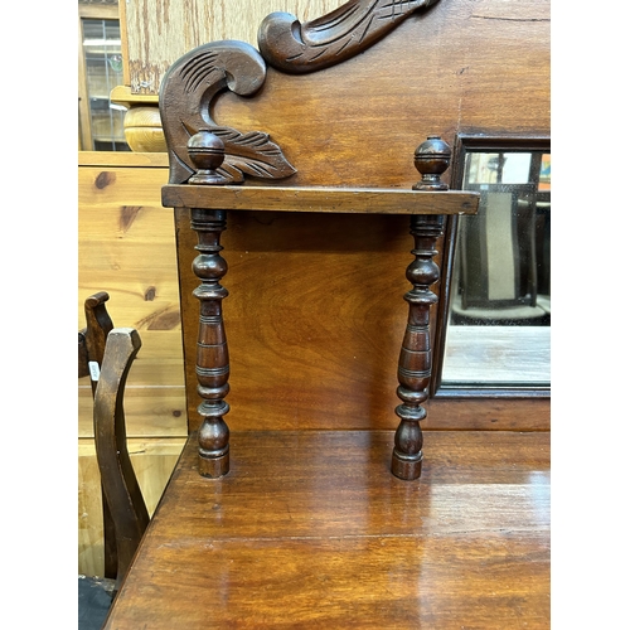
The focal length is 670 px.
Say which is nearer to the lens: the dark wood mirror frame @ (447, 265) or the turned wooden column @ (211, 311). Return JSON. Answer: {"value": "turned wooden column"}
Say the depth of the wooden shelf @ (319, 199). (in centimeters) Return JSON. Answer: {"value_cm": 67.6}
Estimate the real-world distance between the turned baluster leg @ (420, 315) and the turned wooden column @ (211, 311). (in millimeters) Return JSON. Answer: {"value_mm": 226}
